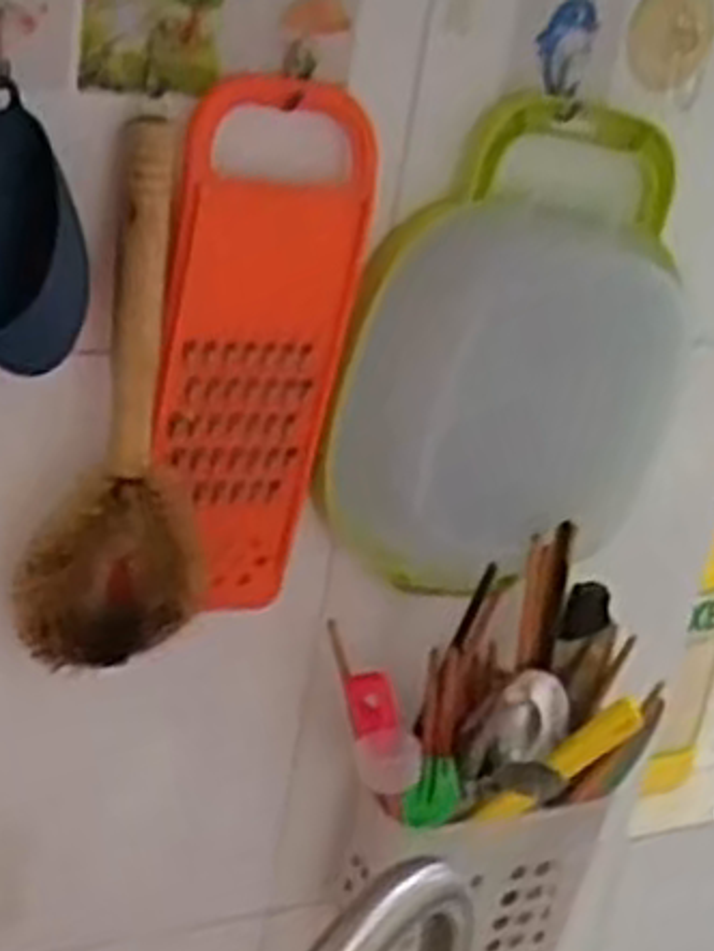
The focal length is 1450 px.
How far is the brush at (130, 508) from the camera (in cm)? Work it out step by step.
Edge pixels: (126, 123), (126, 663)
Real size parallel to the image plane ≈ 22.0 cm
Size in the image = 663 - 123 = 540 px
Distance = focal length * real size / size in the image = 1450 * 22.0 / 540 = 59.1 cm
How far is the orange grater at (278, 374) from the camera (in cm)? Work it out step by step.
Edge pixels: (294, 76), (213, 610)
Real size parallel to the image plane ≈ 23.0 cm
Size in the image = sqrt((294 - 213)^2 + (610 - 76)^2) = 540 px
Distance = focal length * real size / size in the image = 1450 * 23.0 / 540 = 61.8 cm
